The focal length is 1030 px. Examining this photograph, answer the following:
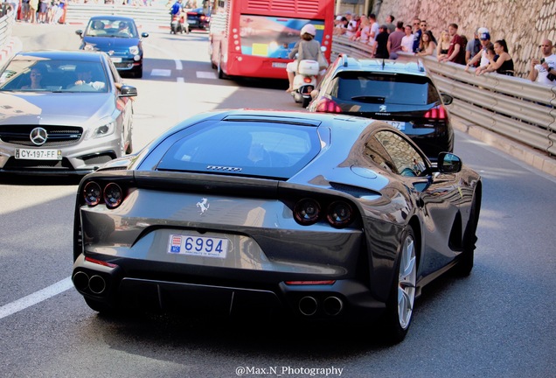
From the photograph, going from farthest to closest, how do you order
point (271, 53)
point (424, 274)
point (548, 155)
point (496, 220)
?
point (271, 53) → point (548, 155) → point (496, 220) → point (424, 274)

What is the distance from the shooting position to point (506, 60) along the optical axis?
68.4 feet

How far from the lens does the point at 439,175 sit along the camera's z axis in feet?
23.3

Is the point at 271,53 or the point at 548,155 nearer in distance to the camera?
the point at 548,155

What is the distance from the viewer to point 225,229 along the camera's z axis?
5258 millimetres

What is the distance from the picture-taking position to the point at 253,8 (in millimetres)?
27094

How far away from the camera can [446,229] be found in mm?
7094

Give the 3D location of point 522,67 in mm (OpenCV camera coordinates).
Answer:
(6540, -3241, 27438)

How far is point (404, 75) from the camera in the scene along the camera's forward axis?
12.2 metres

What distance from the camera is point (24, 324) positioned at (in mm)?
5906

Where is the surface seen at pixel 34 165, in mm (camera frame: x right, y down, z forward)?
(-2663, -253, 11211)

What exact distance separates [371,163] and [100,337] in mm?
1831

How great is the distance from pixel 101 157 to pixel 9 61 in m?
2.71

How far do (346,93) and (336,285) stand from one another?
280 inches

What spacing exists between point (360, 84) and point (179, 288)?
7.29 meters

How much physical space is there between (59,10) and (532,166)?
161ft

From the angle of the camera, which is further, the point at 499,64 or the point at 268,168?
the point at 499,64

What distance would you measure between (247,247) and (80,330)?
1.23 m

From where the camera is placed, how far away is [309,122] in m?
6.22

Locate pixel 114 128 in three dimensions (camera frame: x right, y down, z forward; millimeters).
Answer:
(-1896, -703, 11859)

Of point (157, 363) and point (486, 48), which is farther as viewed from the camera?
point (486, 48)

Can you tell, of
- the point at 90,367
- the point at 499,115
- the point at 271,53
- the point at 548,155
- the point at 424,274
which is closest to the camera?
the point at 90,367

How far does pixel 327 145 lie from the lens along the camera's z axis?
585cm
